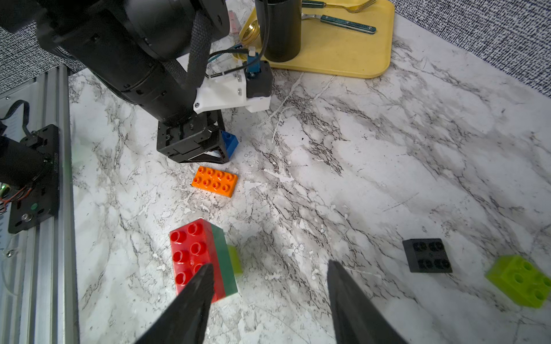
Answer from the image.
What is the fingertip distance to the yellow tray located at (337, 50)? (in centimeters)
41.8 cm.
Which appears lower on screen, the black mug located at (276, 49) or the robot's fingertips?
The robot's fingertips.
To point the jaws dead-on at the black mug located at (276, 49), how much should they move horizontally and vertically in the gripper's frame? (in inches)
0.4 in to the right and 4.4 in up.
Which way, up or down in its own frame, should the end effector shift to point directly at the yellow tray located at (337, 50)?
Up.
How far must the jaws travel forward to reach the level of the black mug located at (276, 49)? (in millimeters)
364 mm.
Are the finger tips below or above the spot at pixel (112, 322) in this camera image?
Above.
